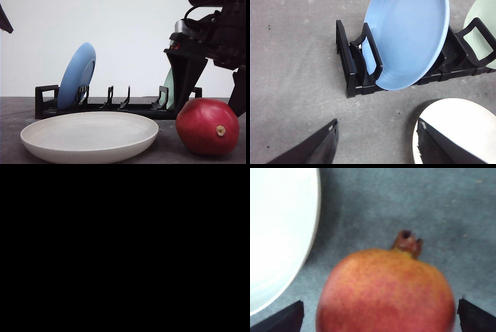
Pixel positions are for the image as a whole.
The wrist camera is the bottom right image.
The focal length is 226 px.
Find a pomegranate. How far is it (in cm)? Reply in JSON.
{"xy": [387, 309], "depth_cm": 9.5}
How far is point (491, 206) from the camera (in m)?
0.146
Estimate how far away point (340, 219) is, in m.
0.169
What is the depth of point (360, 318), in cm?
9.5
